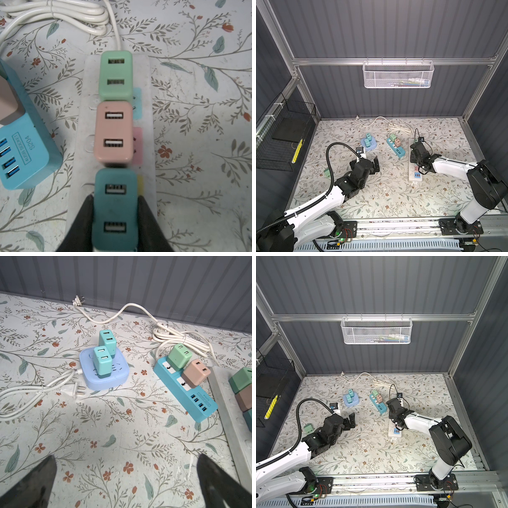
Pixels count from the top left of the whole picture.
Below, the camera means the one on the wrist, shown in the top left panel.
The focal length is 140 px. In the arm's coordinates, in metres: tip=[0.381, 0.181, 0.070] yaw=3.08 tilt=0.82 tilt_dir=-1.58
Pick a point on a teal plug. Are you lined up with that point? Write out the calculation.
Teal plug: at (114, 209)
Where the gripper would land if lowered vertically: (114, 203)
Error right in the image ≈ 0.001 m
Error up in the image ≈ -0.001 m
Image right, in the arm's axes = (cos(yaw), sin(yaw)) = (cos(3.08), sin(3.08)) = (-0.998, 0.062)
Image up, in the arm's axes = (-sin(yaw), cos(yaw)) = (-0.062, -0.998)
Move = error right * image right + error up * image up = 0.001 * (-0.998, 0.062) + (-0.001) * (-0.062, -0.998) = (-0.001, 0.001) m
New position = tip + move = (0.381, 0.181) + (-0.001, 0.001) = (0.380, 0.182) m
Length of the move = sqrt((-0.001)^2 + 0.001^2) = 0.001 m
Lined up (within 0.02 m)? 0.001 < 0.02, so yes
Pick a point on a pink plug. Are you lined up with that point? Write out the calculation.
Pink plug: at (113, 130)
Where the gripper would land if lowered vertically: (114, 203)
Error right in the image ≈ 0.000 m
Error up in the image ≈ 0.042 m
Image right, in the arm's axes = (cos(yaw), sin(yaw)) = (cos(3.08), sin(3.08)) = (-0.998, 0.062)
Image up, in the arm's axes = (-sin(yaw), cos(yaw)) = (-0.062, -0.998)
Move = error right * image right + error up * image up = 0.000 * (-0.998, 0.062) + 0.042 * (-0.062, -0.998) = (-0.003, -0.042) m
New position = tip + move = (0.381, 0.181) + (-0.003, -0.042) = (0.378, 0.139) m
Length of the move = sqrt((-0.003)^2 + (-0.042)^2) = 0.042 m
Lined up (within 0.02 m)? 0.042 >= 0.02, so no
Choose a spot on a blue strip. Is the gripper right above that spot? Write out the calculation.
Blue strip: at (30, 161)
Where the gripper would land if lowered vertically: (114, 203)
Error right in the image ≈ -0.082 m
Error up in the image ≈ 0.029 m
Image right, in the arm's axes = (cos(yaw), sin(yaw)) = (cos(3.08), sin(3.08)) = (-0.998, 0.062)
Image up, in the arm's axes = (-sin(yaw), cos(yaw)) = (-0.062, -0.998)
Move = error right * image right + error up * image up = -0.082 * (-0.998, 0.062) + 0.029 * (-0.062, -0.998) = (0.080, -0.034) m
New position = tip + move = (0.381, 0.181) + (0.080, -0.034) = (0.461, 0.147) m
Length of the move = sqrt(0.080^2 + (-0.034)^2) = 0.087 m
Lined up (within 0.02 m)? 0.087 >= 0.02, so no
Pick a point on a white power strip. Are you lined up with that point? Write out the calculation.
White power strip: at (82, 130)
Where the gripper would land if lowered vertically: (114, 203)
Error right in the image ≈ -0.035 m
Error up in the image ≈ 0.057 m
Image right, in the arm's axes = (cos(yaw), sin(yaw)) = (cos(3.08), sin(3.08)) = (-0.998, 0.062)
Image up, in the arm's axes = (-sin(yaw), cos(yaw)) = (-0.062, -0.998)
Move = error right * image right + error up * image up = -0.035 * (-0.998, 0.062) + 0.057 * (-0.062, -0.998) = (0.031, -0.059) m
New position = tip + move = (0.381, 0.181) + (0.031, -0.059) = (0.412, 0.122) m
Length of the move = sqrt(0.031^2 + (-0.059)^2) = 0.067 m
Lined up (within 0.02 m)? 0.067 >= 0.02, so no
